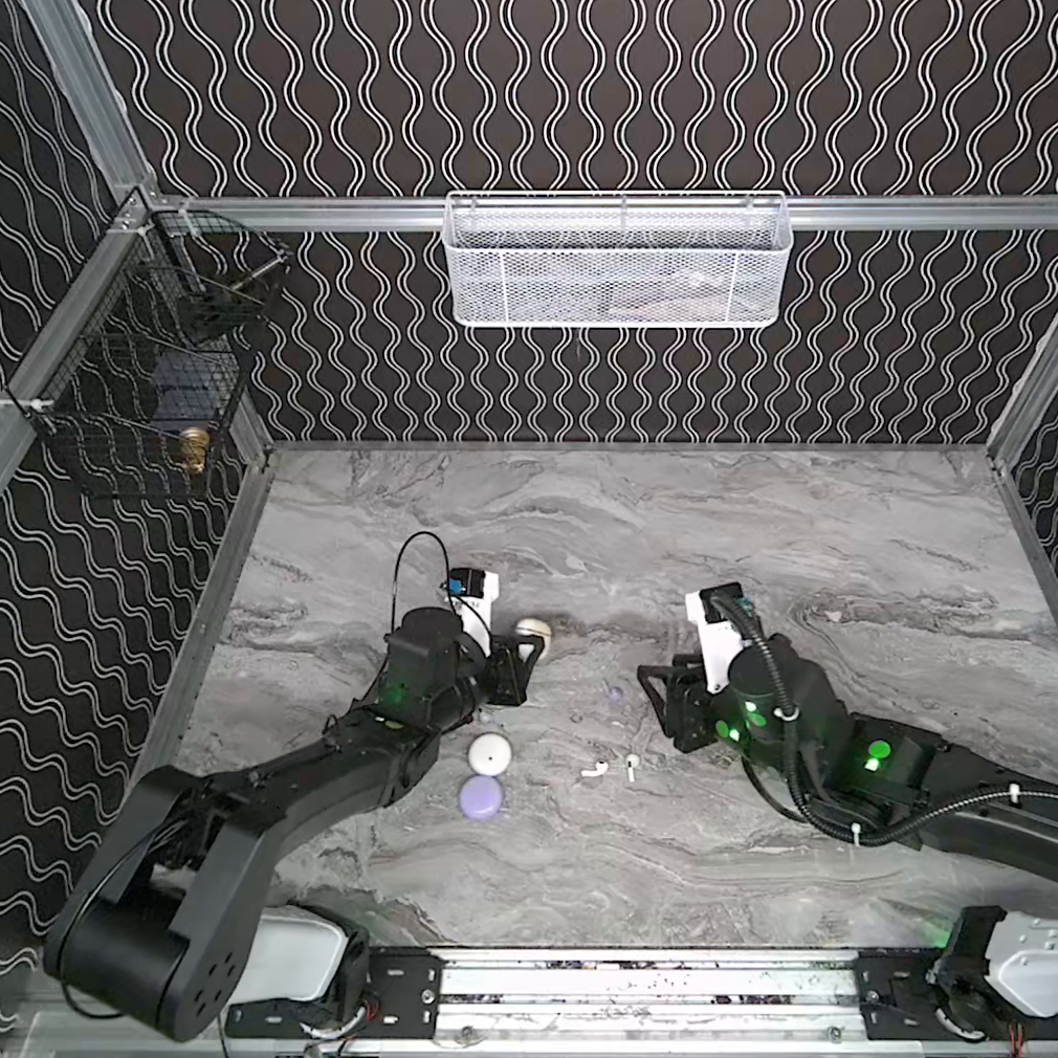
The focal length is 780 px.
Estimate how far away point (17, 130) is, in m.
0.752
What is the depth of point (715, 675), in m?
0.694
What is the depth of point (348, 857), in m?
0.851
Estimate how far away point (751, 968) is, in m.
0.792
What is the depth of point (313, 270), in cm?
103.9
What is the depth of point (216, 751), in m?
0.925
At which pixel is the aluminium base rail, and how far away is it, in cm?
(483, 999), 77.3 cm
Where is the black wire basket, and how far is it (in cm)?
(139, 377), 95.2 cm
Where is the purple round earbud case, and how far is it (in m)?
(482, 795), 0.874 m
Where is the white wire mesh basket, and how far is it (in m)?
(681, 268), 0.967 m
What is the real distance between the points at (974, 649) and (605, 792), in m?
0.514
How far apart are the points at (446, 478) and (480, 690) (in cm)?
49.6
